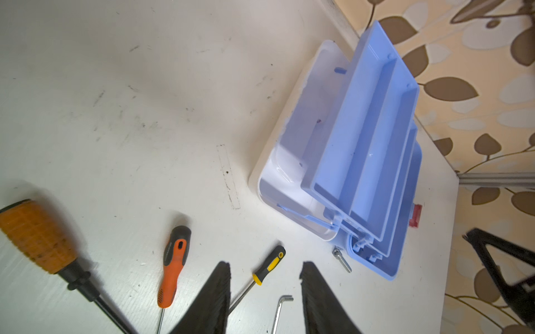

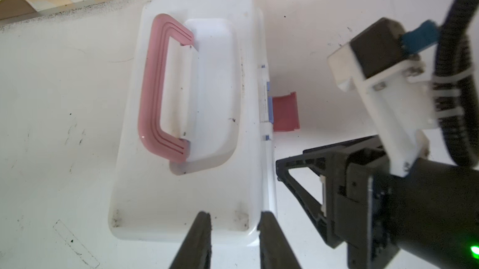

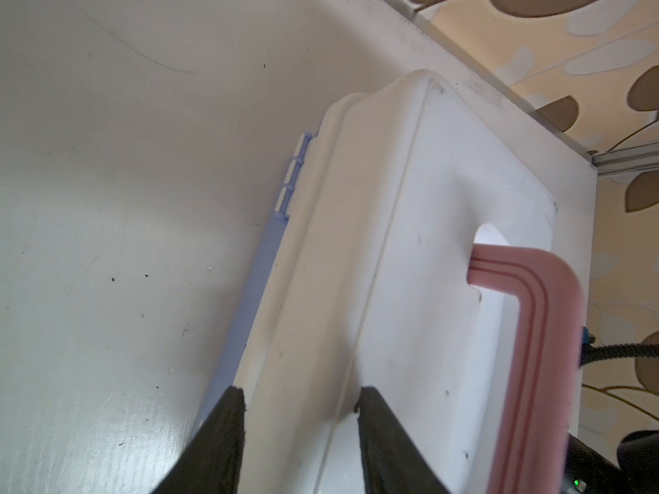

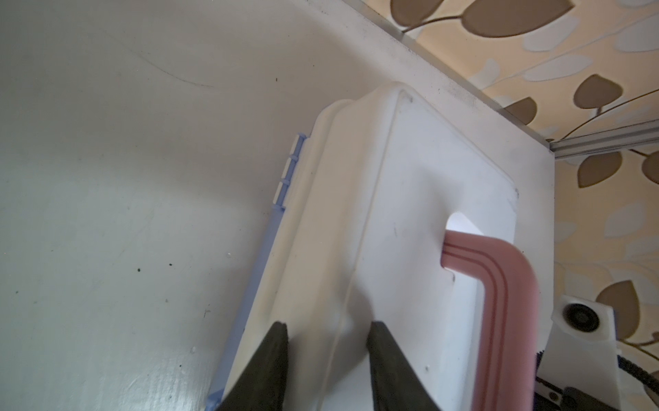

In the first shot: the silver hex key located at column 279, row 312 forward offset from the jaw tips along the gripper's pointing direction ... 105 mm
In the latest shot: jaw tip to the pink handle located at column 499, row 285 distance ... 69 mm
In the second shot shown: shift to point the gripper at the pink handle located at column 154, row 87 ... left by 62 mm and up by 26 mm
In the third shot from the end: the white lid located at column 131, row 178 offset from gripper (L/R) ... left by 83 mm
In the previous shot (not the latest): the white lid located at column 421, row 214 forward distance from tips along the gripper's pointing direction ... 44 mm
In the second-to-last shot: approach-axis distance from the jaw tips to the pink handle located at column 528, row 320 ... 15 mm
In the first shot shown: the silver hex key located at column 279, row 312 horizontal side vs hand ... right
